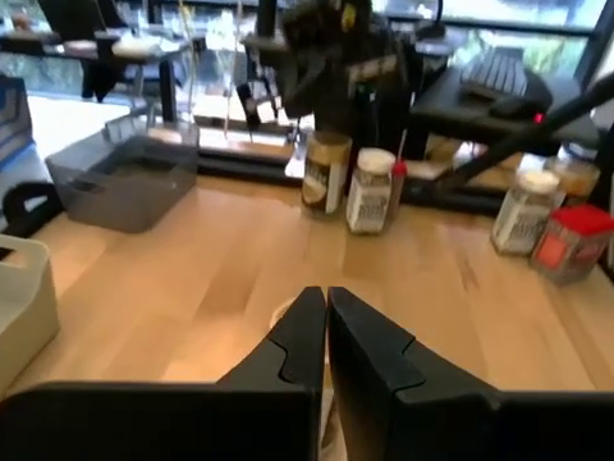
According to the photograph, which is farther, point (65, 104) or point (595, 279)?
point (65, 104)

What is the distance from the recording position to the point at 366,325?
81 mm

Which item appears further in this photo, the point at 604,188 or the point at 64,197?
the point at 604,188

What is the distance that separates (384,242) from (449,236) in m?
0.10

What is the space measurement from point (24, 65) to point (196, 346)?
354.9 centimetres

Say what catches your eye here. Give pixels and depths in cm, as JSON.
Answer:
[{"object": "tan-brown jar", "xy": [325, 170], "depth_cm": 54.3}]

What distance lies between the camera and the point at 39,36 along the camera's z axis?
1822 millimetres

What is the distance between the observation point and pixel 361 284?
47.6 centimetres

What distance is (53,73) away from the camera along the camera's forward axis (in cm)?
308.0

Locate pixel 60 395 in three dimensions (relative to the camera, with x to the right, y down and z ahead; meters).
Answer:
(-0.021, 0.014, 0.034)

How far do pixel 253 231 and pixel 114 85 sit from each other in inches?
99.23

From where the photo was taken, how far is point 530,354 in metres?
0.41

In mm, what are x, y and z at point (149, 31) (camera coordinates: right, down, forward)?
(-822, -1032, 2090)

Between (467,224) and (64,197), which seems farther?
(467,224)

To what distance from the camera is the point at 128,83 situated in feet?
9.06

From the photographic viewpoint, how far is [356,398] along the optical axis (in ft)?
0.25

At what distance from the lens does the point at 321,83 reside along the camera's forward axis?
1.349 ft

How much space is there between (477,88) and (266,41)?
1.605ft
